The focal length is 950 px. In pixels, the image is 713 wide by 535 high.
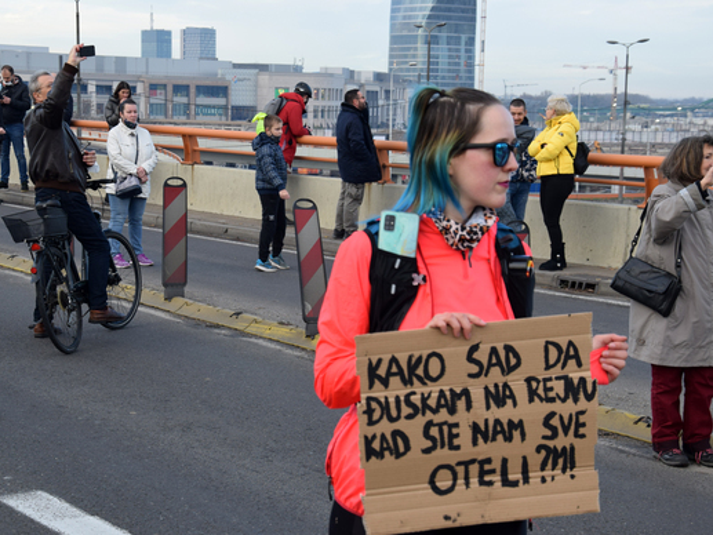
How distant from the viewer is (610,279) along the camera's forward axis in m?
10.7

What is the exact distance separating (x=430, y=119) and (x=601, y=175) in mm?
72679

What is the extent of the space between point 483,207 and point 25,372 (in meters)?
5.18

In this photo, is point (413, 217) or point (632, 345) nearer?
point (413, 217)

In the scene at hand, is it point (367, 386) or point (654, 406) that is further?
point (654, 406)

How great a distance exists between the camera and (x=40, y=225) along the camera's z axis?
7.10 meters

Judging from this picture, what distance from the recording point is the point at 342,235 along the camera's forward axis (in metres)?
13.5

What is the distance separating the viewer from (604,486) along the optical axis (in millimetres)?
5031

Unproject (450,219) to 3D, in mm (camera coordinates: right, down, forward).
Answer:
(235, -120, 2398)

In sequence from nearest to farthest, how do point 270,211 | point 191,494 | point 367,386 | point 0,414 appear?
point 367,386 → point 191,494 → point 0,414 → point 270,211

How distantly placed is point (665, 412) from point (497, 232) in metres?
3.32

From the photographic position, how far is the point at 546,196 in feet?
37.5

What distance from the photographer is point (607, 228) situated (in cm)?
1162

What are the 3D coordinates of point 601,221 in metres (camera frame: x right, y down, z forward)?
(2.98, -0.56, 11.64)

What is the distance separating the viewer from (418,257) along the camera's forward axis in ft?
7.82

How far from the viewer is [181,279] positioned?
9121 mm

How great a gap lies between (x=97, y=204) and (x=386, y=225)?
15.2 m

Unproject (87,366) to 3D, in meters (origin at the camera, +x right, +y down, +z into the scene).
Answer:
(-1.99, 0.73, 7.02)

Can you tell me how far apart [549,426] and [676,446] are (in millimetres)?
3431

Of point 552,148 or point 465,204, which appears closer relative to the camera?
point 465,204

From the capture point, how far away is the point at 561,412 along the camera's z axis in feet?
7.69

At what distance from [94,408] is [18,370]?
114 centimetres

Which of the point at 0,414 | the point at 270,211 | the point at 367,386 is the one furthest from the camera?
the point at 270,211
